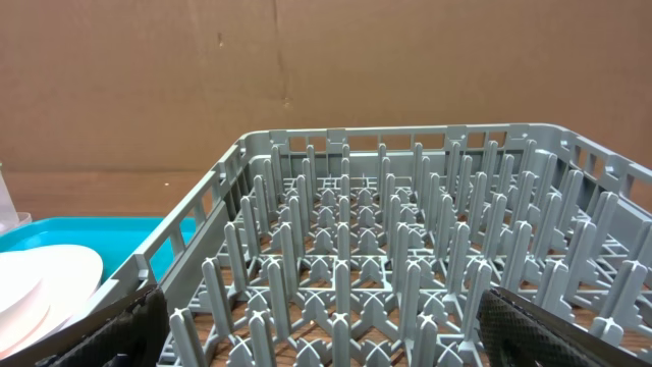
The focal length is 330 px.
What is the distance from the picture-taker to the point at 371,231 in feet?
1.275

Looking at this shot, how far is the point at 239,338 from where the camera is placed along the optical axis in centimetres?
28.0

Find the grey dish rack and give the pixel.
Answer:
[387,224]

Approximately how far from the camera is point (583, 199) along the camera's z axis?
0.432m

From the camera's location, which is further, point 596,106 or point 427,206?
point 596,106

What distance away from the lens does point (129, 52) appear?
587 millimetres

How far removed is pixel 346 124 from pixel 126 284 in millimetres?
435

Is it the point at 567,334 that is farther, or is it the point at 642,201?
the point at 642,201

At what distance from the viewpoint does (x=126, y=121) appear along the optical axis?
2.117ft

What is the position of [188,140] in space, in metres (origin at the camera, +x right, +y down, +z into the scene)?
(-0.262, -0.082, 0.644)

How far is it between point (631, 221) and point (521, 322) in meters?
0.380

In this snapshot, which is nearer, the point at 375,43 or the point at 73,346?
the point at 73,346

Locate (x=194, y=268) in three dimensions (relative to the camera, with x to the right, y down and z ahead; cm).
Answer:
(-12.9, 8.7, 32.9)

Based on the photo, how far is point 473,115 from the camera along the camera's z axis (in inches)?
21.99

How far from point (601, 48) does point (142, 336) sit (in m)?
0.672

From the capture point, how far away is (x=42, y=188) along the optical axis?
0.637m

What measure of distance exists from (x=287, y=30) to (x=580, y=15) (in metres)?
0.442

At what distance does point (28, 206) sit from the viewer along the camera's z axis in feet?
1.872
